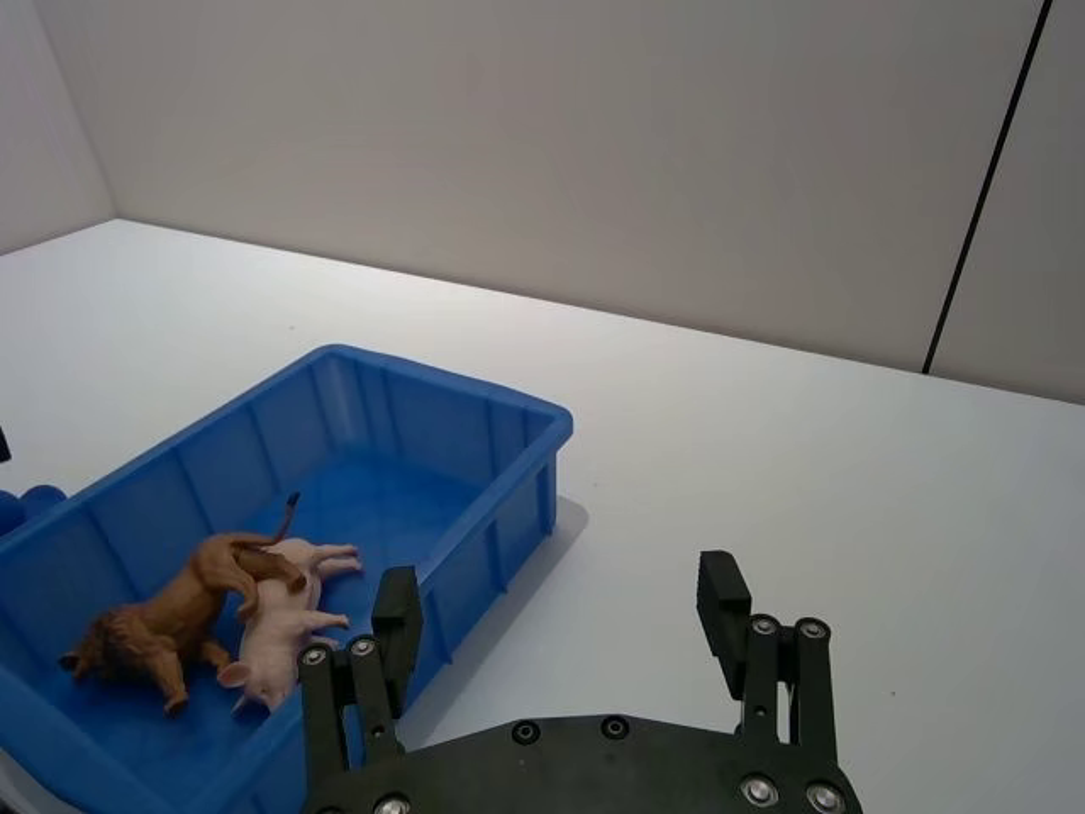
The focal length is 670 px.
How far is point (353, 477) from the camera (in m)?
0.41
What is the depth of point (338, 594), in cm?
33.6
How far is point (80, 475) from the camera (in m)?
0.43
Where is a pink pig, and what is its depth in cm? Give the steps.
Position in the image: (289, 618)
Opposite edges: (263, 702), (323, 547)
Size in the image = √((323 − 263)² + (702 − 547)²) = 166 px
True size ≈ 7.6 cm
Depth = focal length × true size ÷ size in the image = 670 × 7.6 ÷ 166 = 30.7 cm
